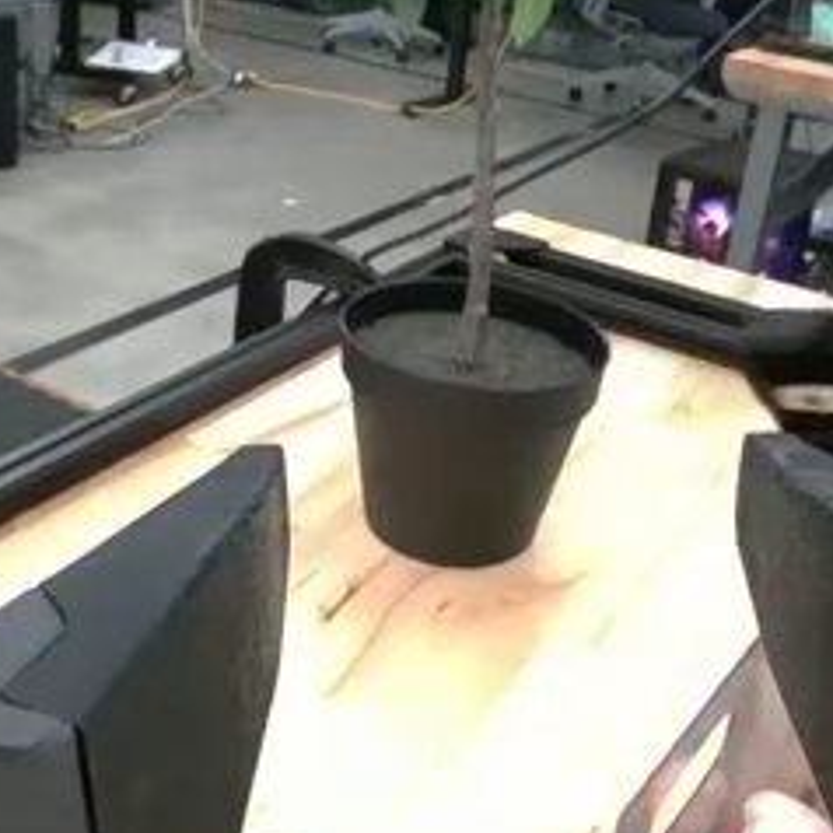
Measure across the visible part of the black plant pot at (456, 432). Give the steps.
True size: about 10.0 cm
Edges: (355, 423), (579, 423)
Size in pixels = 579 - 355 = 224 px
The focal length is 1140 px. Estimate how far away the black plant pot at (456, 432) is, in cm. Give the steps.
Depth = focal length * true size / size in pixels = 1140 * 10.0 / 224 = 50.9 cm
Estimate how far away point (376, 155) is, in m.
4.567
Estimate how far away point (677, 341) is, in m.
0.790
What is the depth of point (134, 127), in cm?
453.4
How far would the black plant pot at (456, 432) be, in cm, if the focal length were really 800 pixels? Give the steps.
Depth = focal length * true size / size in pixels = 800 * 10.0 / 224 = 35.7 cm
